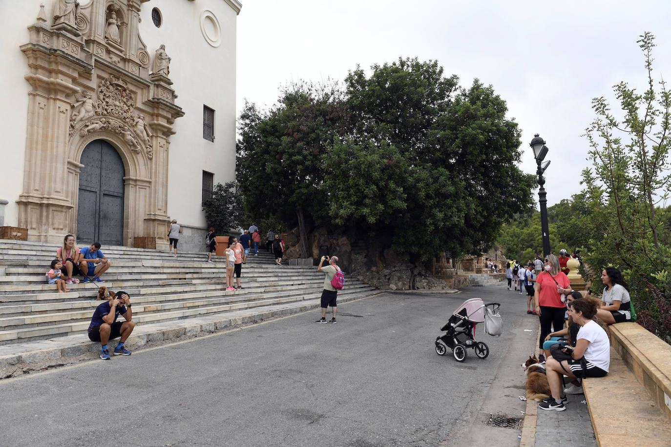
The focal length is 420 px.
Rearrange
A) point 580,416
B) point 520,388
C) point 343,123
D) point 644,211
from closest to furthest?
point 580,416 → point 520,388 → point 644,211 → point 343,123

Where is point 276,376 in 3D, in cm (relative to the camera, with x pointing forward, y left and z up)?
(591, 82, -213)

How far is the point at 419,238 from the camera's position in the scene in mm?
20719

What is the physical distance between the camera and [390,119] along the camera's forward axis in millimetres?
21438

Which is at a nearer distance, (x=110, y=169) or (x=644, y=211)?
(x=644, y=211)

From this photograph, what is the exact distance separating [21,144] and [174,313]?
9192 millimetres

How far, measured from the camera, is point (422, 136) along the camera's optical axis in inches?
848

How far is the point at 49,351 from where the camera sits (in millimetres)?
6395

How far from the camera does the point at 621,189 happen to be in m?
7.91

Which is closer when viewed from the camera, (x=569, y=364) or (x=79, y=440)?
(x=79, y=440)

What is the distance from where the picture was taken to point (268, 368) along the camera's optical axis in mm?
6344

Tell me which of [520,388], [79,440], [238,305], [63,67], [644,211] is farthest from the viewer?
[63,67]

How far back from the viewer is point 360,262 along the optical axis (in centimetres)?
2336

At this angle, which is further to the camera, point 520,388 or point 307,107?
point 307,107

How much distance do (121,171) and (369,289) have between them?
495 inches

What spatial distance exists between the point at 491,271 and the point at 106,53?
39130mm

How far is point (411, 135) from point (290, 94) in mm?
7539

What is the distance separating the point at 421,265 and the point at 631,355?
18.4 meters

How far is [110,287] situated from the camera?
34.3ft

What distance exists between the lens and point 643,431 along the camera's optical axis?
11.6 ft

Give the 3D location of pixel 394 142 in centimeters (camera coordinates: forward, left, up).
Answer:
(2109, -295, 404)

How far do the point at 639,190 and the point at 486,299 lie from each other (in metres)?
12.6

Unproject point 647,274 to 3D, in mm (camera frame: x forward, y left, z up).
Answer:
(7273, -5353, -866)
